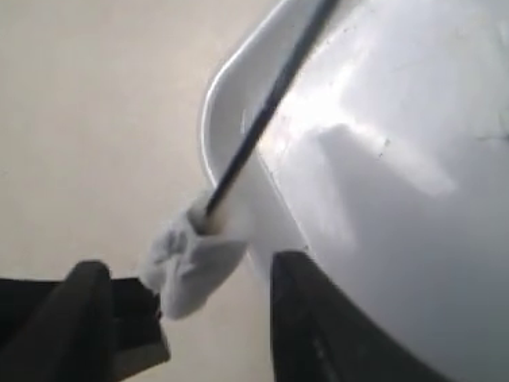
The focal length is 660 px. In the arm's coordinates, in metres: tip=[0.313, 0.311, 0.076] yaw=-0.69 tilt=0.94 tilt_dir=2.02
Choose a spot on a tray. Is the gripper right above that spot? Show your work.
Tray: pixel (458, 238)
Going straight down, the gripper lands at: (455, 254)
Error right in the picture ≈ 0.001 m
Error up in the picture ≈ 0.005 m
Picture right, in the arm's axes = (cos(yaw), sin(yaw)) = (cos(-0.69), sin(-0.69)) = (0.771, -0.637)
Picture up, in the arm's axes = (-sin(yaw), cos(yaw)) = (0.637, 0.771)
Move = error right * picture right + error up * picture up = 0.001 * (0.771, -0.637) + 0.005 * (0.637, 0.771) = (0.004, 0.003) m
New position = tip + move = (0.313, 0.311) + (0.004, 0.003) = (0.317, 0.314) m
Distance to move = sqrt(0.004^2 + 0.003^2) = 0.005 m
Lined up (within 0.02 m)? 0.005 < 0.02, so yes
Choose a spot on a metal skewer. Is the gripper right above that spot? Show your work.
Metal skewer: pixel (305, 38)
Going straight down, the gripper lands at: (455, 254)
Error right in the picture ≈ -0.052 m
Error up in the picture ≈ 0.062 m
Picture right, in the arm's axes = (cos(yaw), sin(yaw)) = (cos(-0.69), sin(-0.69)) = (0.771, -0.637)
Picture up, in the arm's axes = (-sin(yaw), cos(yaw)) = (0.637, 0.771)
Move = error right * picture right + error up * picture up = -0.052 * (0.771, -0.637) + 0.062 * (0.637, 0.771) = (-0.001, 0.081) m
New position = tip + move = (0.313, 0.311) + (-0.001, 0.081) = (0.312, 0.392) m
Distance to move = sqrt((-0.001)^2 + 0.081^2) = 0.081 m
Lined up (within 0.02 m)? 0.081 >= 0.02, so no
